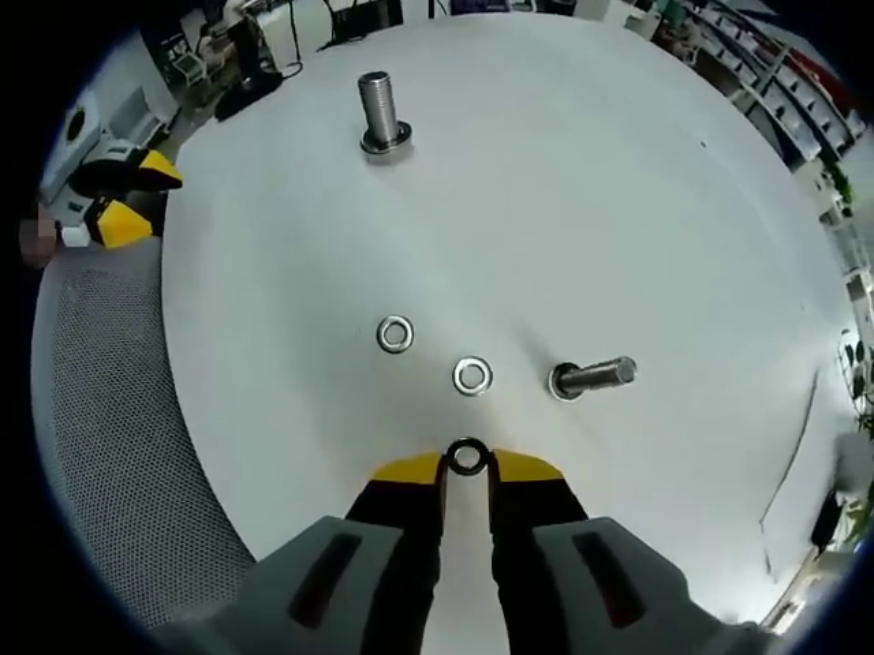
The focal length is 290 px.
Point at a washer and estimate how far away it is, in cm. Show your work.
Location: (469, 362)
Opposite edges: (458, 361), (486, 389)
Apparent span = sqrt((486 - 458)^2 + (389 - 361)^2) = 40 px
Actual span ≈ 2.0 cm
Distance = focal length * actual span / apparent span = 290 * 2.0 / 40 = 14.5 cm
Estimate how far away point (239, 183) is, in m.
0.18
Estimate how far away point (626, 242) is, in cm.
16.3
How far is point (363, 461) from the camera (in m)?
0.13
